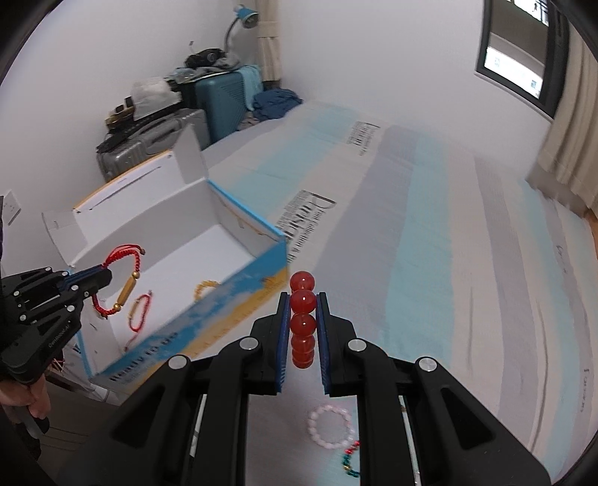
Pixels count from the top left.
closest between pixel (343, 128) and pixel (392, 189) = pixel (392, 189)
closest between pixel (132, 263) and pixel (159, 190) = pixel (132, 263)
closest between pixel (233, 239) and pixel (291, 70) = pixel (233, 239)
